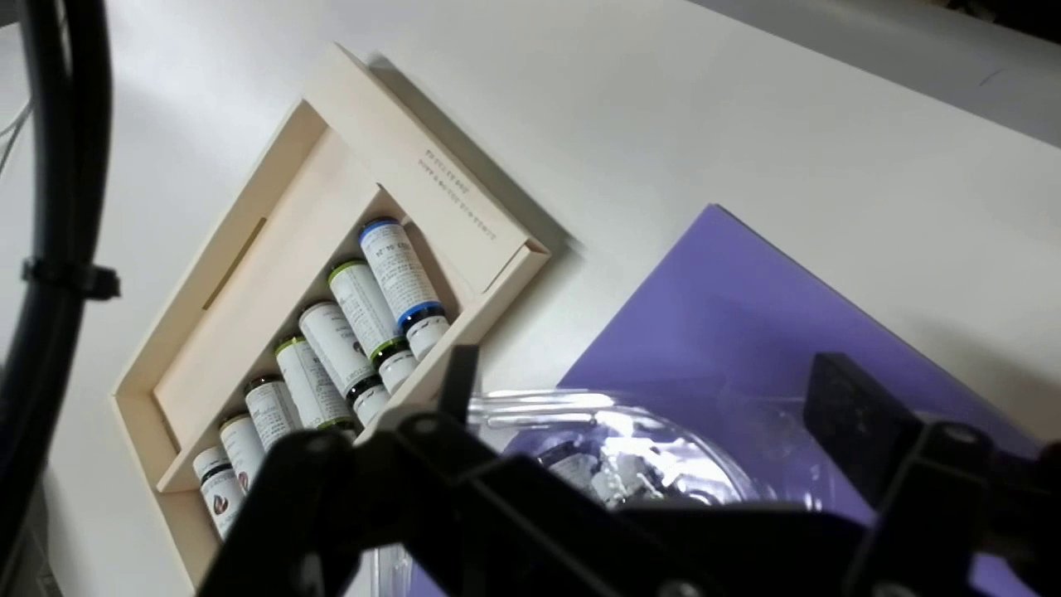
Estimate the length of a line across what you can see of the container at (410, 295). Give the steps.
Physical size ≈ 2.3 cm
Opposite edges: (384, 296), (426, 275)
Size in the image = √((426 - 384)² + (296 - 275)²) = 47 px
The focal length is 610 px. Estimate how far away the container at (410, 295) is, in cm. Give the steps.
Depth = focal length · physical size / size in the image = 610 · 2.3 / 47 = 29.9 cm
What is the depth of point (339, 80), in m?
0.333
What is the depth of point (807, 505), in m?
0.222
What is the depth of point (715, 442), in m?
0.239
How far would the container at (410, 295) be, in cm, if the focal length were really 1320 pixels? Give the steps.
Depth = focal length · physical size / size in the image = 1320 · 2.3 / 47 = 64.6 cm
